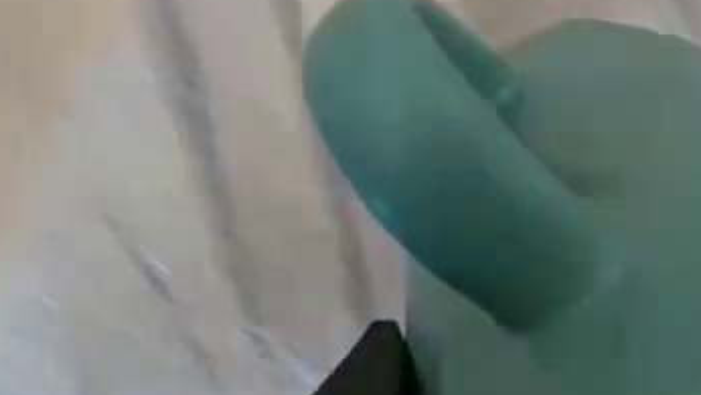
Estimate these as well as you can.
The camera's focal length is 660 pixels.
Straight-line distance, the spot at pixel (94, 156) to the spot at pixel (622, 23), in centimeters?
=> 15.6
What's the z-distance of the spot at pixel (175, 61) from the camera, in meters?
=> 0.188
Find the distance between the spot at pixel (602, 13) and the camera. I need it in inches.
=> 7.7
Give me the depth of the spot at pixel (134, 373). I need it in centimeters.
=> 18.3
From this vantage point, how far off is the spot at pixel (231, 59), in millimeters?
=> 189
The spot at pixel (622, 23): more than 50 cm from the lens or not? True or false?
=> False.
